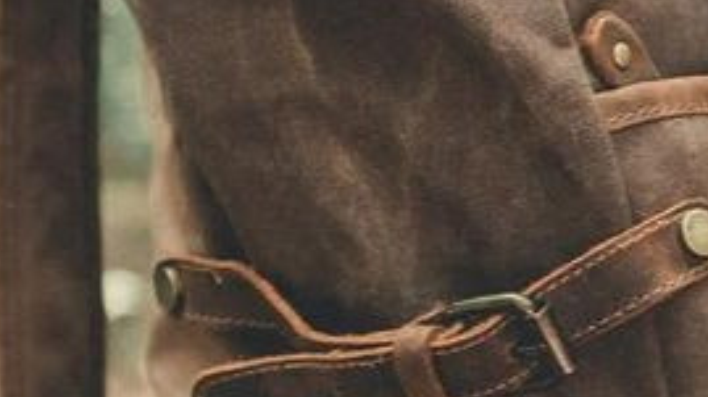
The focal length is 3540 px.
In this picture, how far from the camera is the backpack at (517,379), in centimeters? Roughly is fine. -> The depth is 95 cm.
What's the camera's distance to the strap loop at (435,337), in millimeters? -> The depth is 952 mm.
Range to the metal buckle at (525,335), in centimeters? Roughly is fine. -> That's 95 cm.
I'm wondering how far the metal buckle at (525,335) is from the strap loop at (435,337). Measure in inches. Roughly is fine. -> Best guess: 1 in.
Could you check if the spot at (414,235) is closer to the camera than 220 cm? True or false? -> True
